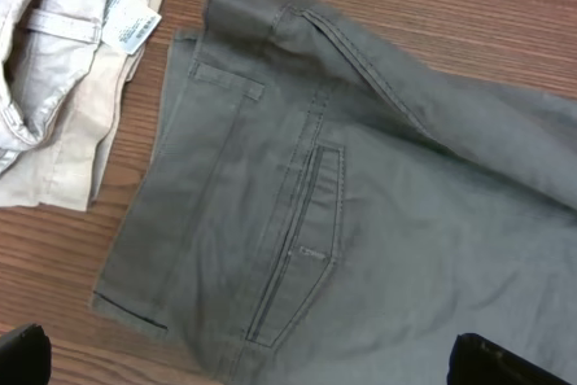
1. Give the along-axis distance from the fingertip plane to the grey cloth at x=389, y=205.
7.1 inches.
2. Where does the grey cloth at x=389, y=205 sit laterally compared with the fingertips?
Right 3.6 inches.
